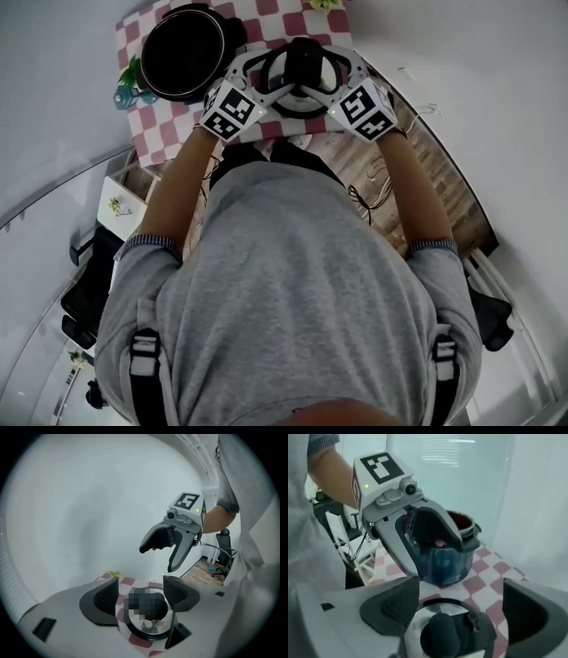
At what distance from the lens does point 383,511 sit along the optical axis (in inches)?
5.94

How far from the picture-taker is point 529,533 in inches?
22.23

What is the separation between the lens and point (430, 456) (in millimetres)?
681

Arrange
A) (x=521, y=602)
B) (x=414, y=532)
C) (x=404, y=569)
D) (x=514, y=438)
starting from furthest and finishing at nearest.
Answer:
(x=514, y=438) > (x=414, y=532) > (x=404, y=569) > (x=521, y=602)

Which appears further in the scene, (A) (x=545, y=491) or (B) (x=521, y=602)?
(A) (x=545, y=491)

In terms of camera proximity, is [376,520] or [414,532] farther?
[414,532]

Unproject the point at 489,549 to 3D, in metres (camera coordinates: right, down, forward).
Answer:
(0.341, 0.032, 0.552)

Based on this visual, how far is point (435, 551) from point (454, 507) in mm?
621

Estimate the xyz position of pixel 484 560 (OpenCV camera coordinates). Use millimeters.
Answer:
(270, 80, 487)

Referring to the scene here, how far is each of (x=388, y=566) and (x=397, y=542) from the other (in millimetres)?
377

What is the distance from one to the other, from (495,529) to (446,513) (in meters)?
0.729

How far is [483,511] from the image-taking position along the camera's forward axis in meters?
0.706

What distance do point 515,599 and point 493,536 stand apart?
85.1cm

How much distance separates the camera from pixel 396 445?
2.480 feet

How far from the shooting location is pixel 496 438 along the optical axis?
396mm

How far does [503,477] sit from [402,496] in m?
0.727

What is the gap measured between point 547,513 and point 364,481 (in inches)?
31.17

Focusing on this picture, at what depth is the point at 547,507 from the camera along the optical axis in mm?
362

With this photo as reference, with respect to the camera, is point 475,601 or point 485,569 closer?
point 475,601

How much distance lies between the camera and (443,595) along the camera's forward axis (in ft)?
1.220

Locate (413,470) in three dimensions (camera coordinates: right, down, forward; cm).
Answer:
(-15.3, -61.6, 81.0)

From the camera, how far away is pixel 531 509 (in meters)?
0.488

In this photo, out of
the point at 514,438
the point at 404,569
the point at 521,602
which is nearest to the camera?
the point at 521,602
